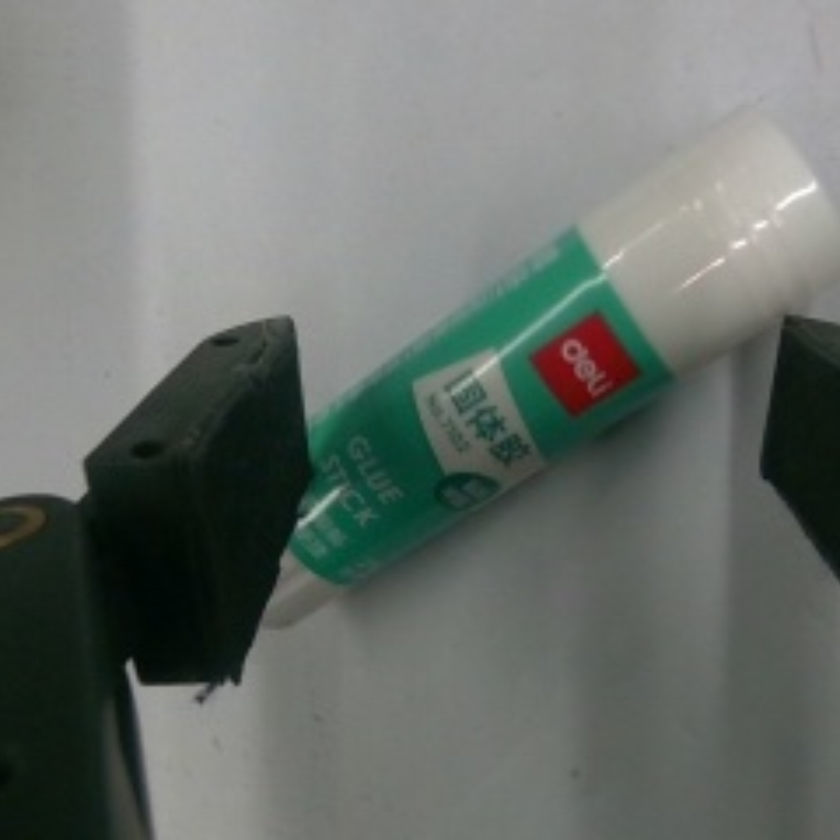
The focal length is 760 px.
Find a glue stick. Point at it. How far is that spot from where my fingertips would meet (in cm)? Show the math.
Where the fingertips would meet: at (531, 388), depth ~ 10.8 cm
Glue stick: at (551, 397), depth ~ 9.5 cm
Forward = object depth - fingertip depth = 9.5 - 10.8 = -1.3 cm
Right of the fingertips ~ 0.2 cm
Down from the fingertips ~ 0.2 cm
Straight-line distance = sqrt(forward**2 + right**2 + down**2) = sqrt((-1.3)**2 + 0.2**2 + 0.2**2) = 1.3 cm
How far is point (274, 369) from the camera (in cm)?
8.6
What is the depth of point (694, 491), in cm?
11.3
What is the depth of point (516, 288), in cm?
9.7
